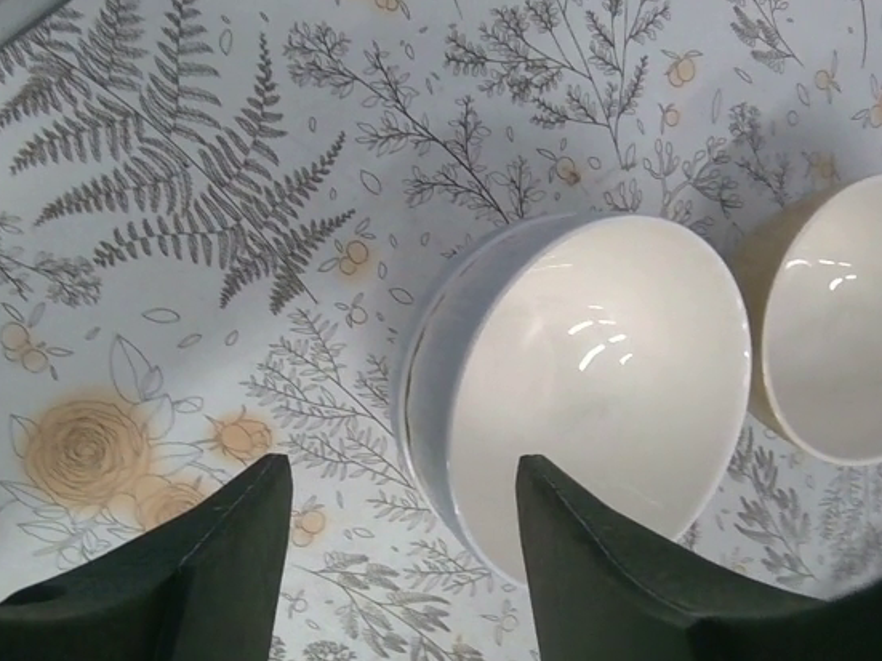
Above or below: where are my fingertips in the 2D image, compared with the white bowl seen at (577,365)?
The fingertips appear below the white bowl seen at (577,365) in the 2D image.
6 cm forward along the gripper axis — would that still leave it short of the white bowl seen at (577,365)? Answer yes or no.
Yes.
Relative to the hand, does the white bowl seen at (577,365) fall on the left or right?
That's right.
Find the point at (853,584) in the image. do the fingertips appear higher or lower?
In the image, the fingertips appear higher than the point at (853,584).
